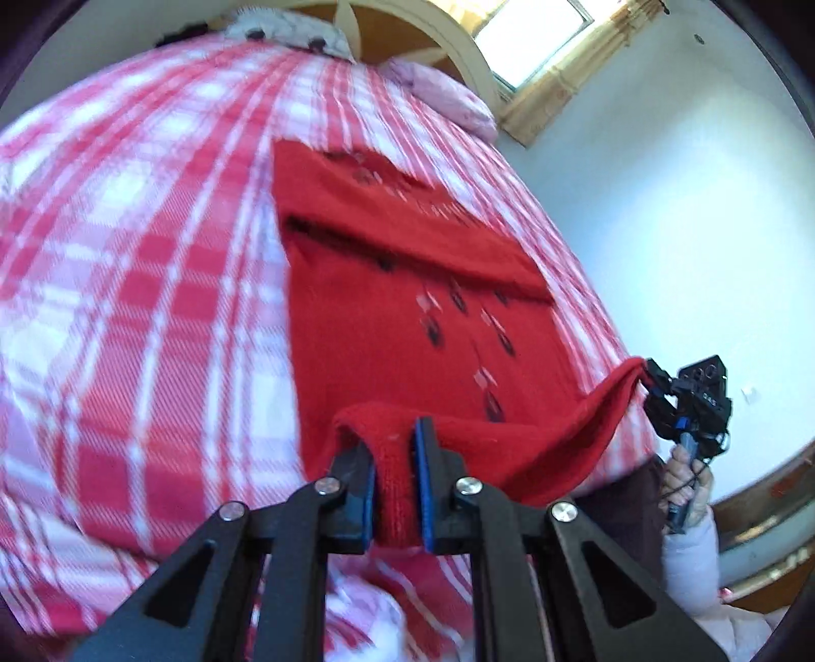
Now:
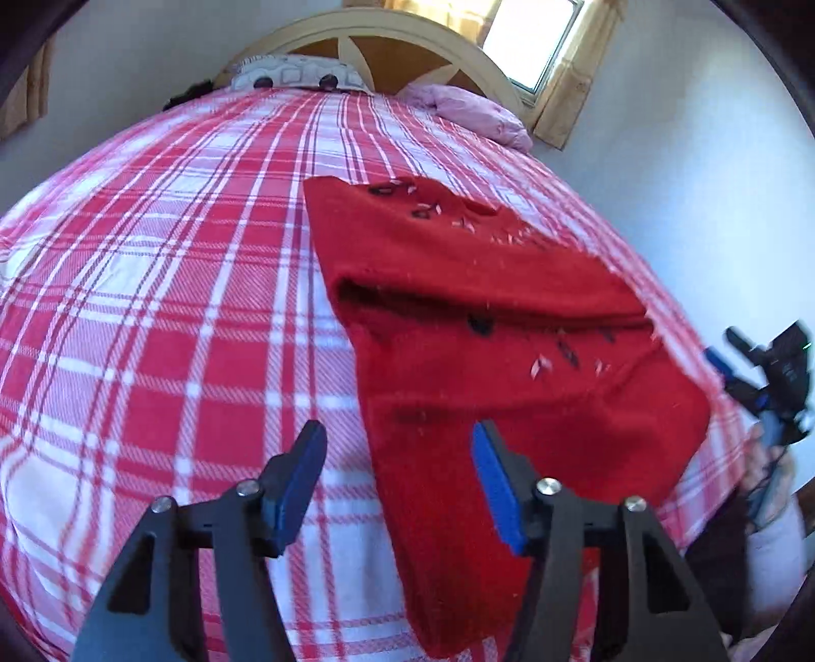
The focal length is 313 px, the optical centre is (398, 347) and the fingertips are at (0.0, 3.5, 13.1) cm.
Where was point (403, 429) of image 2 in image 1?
[315, 318]
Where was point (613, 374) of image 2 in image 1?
[498, 329]
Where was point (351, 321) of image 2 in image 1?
[288, 241]
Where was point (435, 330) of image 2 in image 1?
[349, 259]
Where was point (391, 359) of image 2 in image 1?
[313, 270]
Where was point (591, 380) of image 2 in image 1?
[476, 327]
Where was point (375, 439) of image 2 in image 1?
[293, 320]
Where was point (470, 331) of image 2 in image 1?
[377, 266]
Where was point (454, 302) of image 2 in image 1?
[367, 243]
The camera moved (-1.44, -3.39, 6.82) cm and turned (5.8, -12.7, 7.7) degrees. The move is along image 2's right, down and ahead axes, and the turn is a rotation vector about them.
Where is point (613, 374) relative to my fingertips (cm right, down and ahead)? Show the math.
Same point in image 1: (498, 329)
Lens distortion: too large to triangulate
Depth by eye ≈ 22.9 cm
Right of the camera ≈ 19.0 cm
Down from the camera ≈ 2.4 cm
Offset = (right, down, depth) − fingertips = (19.0, 2.4, 22.9) − (0.0, 3.5, 13.1) = (19.0, -1.1, 9.8) cm
Between the fingers? no
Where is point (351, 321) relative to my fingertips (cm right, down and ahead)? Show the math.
Same point in image 1: (288, 241)
Lens distortion: too large to triangulate
Depth by eye ≈ 17.5 cm
Right of the camera = (x − centre x) × depth ÷ focal length = (351 − 398) × 17.5 ÷ 313 = -2.6 cm
Down from the camera = (y − centre y) × depth ÷ focal length = (321 − 347) × 17.5 ÷ 313 = -1.5 cm
Offset = (right, down, depth) − fingertips = (-2.6, -1.5, 17.5) − (0.0, 3.5, 13.1) = (-2.6, -5.0, 4.4) cm
Between the fingers? no
